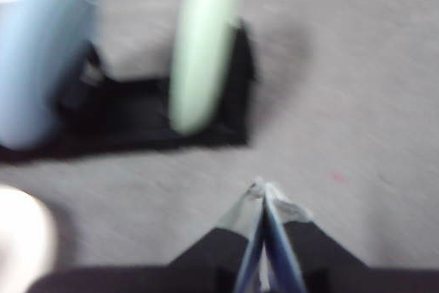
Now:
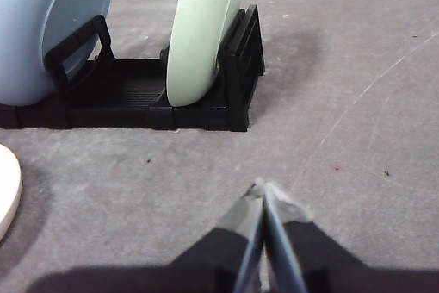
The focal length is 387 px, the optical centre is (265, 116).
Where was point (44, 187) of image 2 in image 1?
[67, 224]
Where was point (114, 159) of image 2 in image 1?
[127, 187]
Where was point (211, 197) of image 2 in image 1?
hidden
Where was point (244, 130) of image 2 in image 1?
[244, 142]
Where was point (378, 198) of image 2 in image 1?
[377, 206]
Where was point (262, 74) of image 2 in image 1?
[254, 79]
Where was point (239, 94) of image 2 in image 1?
[238, 114]
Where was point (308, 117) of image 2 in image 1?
[305, 125]
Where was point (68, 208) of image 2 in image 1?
[94, 242]
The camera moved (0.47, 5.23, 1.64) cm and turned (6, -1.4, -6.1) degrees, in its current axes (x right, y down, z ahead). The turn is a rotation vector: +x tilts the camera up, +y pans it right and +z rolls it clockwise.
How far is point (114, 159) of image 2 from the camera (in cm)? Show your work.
In image 1: (127, 187)
Lens distortion: small
With the camera's turn undone = (127, 187) rotated by (-6, 1.4, 6.1) degrees = (126, 214)
Parallax in y = 214 - 159 = 55 px
Pixels from centre = 214 - 116 = 98 px
Depth = (focal length * move down - pixels from centre * move ahead) / parallax = (387 * 5.23 - 98 * 1.64) / 55 = (2024.01 - 160.72) / 55 = 1863.29 / 55 = 33.9 cm
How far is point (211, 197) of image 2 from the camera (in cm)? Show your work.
In image 1: hidden, so can't triangulate
Depth by eye ≈ 29.4 cm
